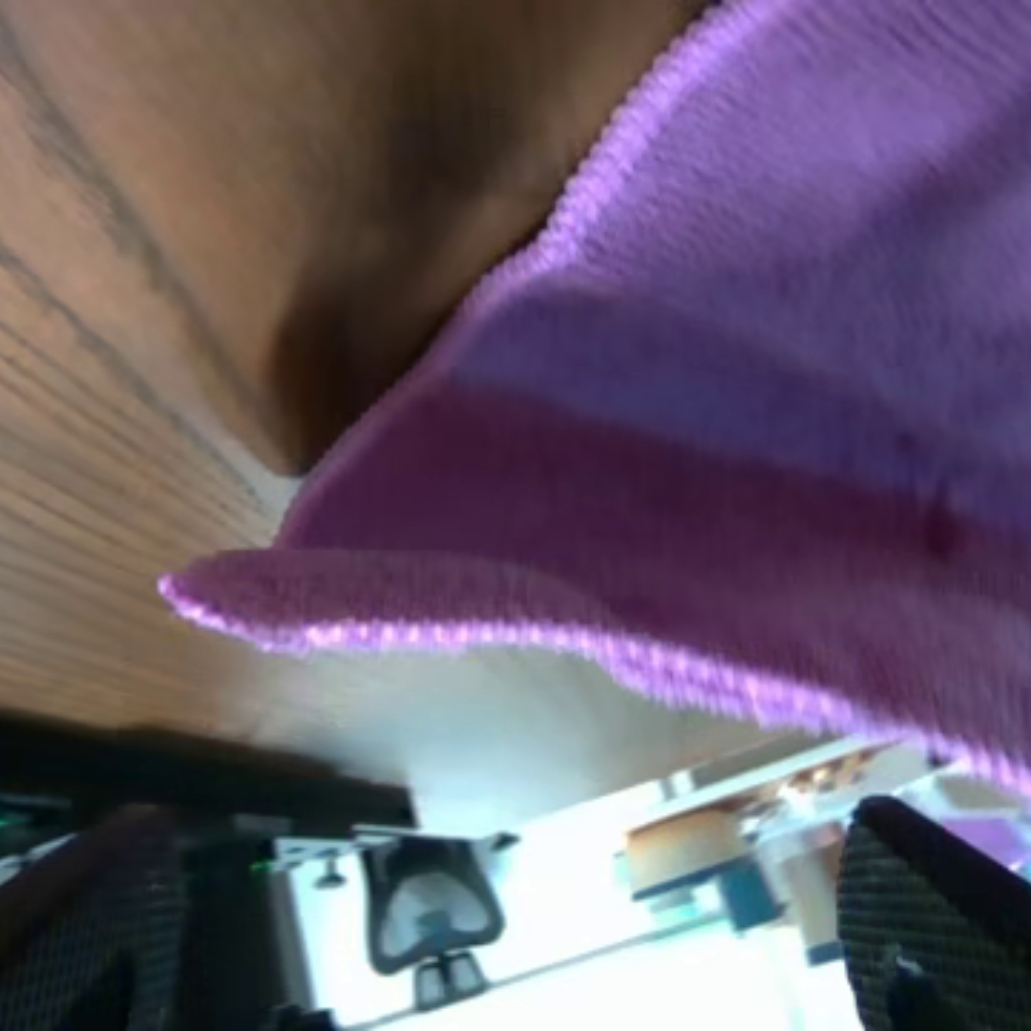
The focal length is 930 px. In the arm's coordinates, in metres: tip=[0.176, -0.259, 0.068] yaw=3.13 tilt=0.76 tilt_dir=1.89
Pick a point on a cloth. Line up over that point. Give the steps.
Cloth: at (743, 468)
Spot straight below the gripper: (319, 250)
Gap right in the picture ≈ 0.069 m
Gap up in the picture ≈ -0.061 m
Picture right, in the arm's axes = (cos(yaw), sin(yaw)) = (cos(3.13), sin(3.13)) = (-1.000, 0.012)
Picture up, in the arm's axes = (-sin(yaw), cos(yaw)) = (-0.012, -1.000)
Move = gap right × picture right + gap up × picture up = 0.069 × (-1.000, 0.012) + (-0.061) × (-0.012, -1.000) = (-0.068, 0.062) m
New position = tip + move = (0.176, -0.259) + (-0.068, 0.062) = (0.108, -0.197) m
Length of the move = √((-0.068)² + 0.062²) = 0.092 m
Lined up before the move (within 0.02 m)? 0.092 ≥ 0.02, so no
